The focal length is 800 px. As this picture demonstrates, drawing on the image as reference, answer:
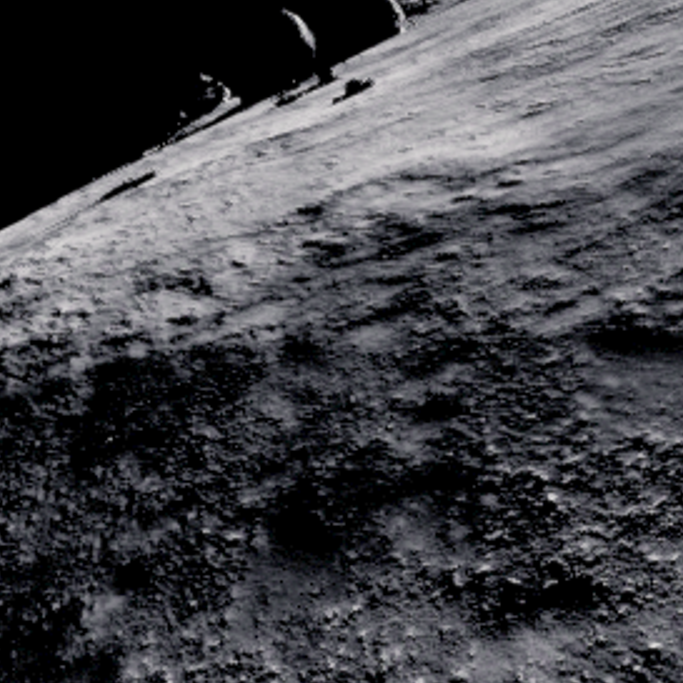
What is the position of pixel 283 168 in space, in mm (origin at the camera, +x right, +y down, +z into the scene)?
(-1755, -5466, 24635)

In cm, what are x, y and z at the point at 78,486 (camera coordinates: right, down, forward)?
(-394, 210, 1286)

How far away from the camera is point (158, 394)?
46.5ft

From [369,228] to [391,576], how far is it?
922 cm

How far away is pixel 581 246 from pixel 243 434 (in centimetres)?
535

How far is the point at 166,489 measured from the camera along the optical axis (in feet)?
37.4

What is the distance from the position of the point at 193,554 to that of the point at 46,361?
31.7ft

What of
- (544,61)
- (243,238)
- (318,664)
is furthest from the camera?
(544,61)

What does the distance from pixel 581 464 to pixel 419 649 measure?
2140 millimetres

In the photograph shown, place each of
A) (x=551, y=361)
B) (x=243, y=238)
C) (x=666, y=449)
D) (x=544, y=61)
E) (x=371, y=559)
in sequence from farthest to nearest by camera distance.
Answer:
(x=544, y=61), (x=243, y=238), (x=551, y=361), (x=371, y=559), (x=666, y=449)

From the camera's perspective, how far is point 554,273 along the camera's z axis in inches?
410

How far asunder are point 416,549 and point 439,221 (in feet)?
25.3

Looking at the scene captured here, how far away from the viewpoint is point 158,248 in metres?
21.8

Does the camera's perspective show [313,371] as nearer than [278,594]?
No

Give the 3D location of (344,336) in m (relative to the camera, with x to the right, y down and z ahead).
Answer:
(0.07, -0.14, 12.32)

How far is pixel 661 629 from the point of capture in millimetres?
5604

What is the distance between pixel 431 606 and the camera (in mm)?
7111

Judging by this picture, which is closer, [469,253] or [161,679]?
[161,679]

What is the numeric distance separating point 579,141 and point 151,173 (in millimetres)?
34531

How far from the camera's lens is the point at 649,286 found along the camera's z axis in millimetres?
8941

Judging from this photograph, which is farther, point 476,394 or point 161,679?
point 476,394

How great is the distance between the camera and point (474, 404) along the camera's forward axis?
9052 mm

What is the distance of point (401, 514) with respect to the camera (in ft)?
27.4
